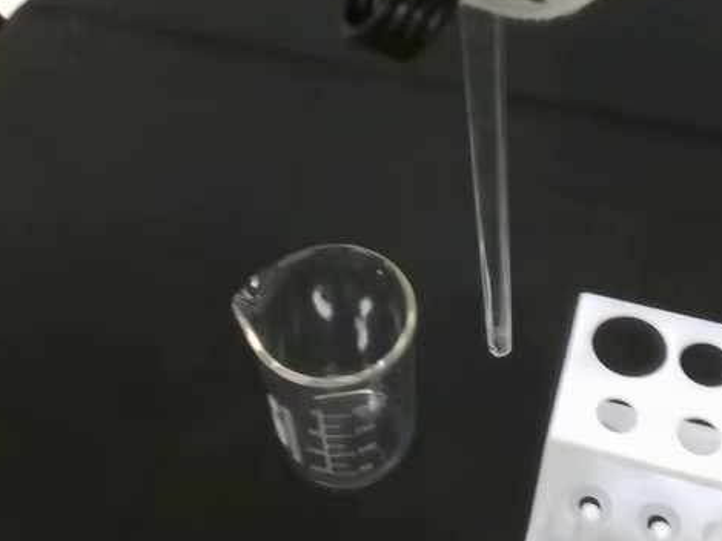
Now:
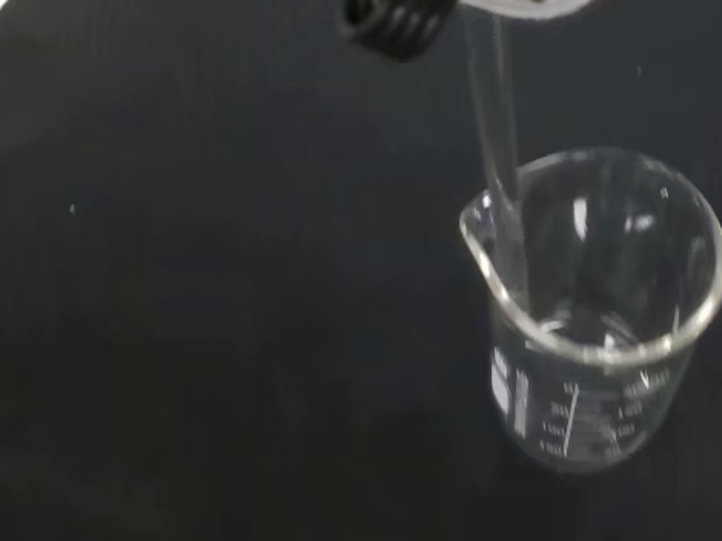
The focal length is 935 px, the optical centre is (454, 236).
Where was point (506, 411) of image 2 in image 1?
[286, 444]
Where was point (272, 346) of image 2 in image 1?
[106, 418]
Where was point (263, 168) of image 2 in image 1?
[100, 280]
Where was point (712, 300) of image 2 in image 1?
[403, 337]
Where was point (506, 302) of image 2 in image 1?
[262, 352]
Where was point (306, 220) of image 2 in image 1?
[135, 318]
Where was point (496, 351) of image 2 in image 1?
[269, 396]
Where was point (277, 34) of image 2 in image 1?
[112, 175]
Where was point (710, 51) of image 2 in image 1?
[453, 172]
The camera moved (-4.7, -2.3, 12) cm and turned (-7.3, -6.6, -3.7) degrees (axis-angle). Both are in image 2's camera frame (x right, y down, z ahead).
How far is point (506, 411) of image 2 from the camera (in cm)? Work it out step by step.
Match in image 1: (286, 444)
Lens distortion: small
With the camera's turn undone = (286, 444) rotated by (7.3, 6.6, 3.7) degrees = (389, 312)
Parallax in x = 389 − 506 = -117 px
Pixels from centre = 389 − 454 = -65 px
Depth = (focal length × move right − pixels from centre × move ahead) ÷ parallax = (935 × (-4.7) − (-65) × 12) ÷ (-117) = (-4394.5 − (-780)) ÷ (-117) = -3614.5 ÷ (-117) = 30.9 cm
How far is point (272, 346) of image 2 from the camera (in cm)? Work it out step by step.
Match in image 1: (106, 418)
Lens distortion: small
With the camera's turn undone = (106, 418) rotated by (7.3, 6.6, 3.7) degrees = (222, 274)
Parallax in y = 274 − 346 = -72 px
Pixels from centre = 274 − 236 = 38 px
Depth = (focal length × move down − pixels from centre × move ahead) ÷ parallax = (935 × (-2.3) − 38 × 12) ÷ (-72) = (-2150.5 − 456) ÷ (-72) = -2606.5 ÷ (-72) = 36.2 cm
